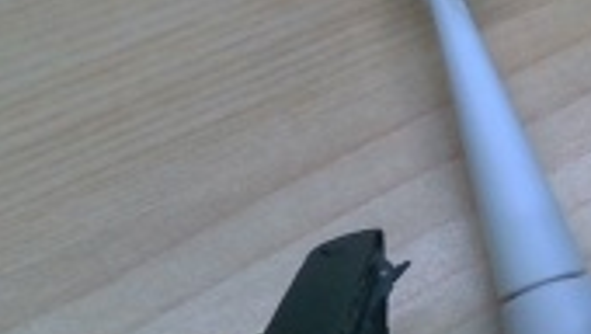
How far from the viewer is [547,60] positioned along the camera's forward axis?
0.481 ft

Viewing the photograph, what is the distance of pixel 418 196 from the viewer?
0.142 m

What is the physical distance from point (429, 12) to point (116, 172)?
0.225ft

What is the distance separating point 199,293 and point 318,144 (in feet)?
0.117

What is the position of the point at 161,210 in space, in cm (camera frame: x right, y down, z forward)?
(-2.4, 0.9, 15.0)

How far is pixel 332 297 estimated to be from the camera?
85 millimetres

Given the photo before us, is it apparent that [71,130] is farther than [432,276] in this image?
Yes

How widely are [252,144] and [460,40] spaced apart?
1.75 inches

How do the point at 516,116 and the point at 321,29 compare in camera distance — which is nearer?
the point at 516,116

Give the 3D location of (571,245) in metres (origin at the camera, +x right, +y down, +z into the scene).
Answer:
(0.046, 0.013, 0.121)

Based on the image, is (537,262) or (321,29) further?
(321,29)

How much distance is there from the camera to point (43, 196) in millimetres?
155

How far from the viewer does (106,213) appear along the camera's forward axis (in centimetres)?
15.2

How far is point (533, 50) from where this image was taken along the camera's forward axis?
148 millimetres

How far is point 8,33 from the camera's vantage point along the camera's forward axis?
0.167m

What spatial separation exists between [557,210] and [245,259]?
5.8 cm

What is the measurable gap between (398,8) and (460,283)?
2.27 inches

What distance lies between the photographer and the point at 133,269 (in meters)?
0.147

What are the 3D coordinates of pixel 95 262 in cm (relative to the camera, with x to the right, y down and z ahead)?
(-3.6, 1.8, 14.9)

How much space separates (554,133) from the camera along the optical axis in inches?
5.58
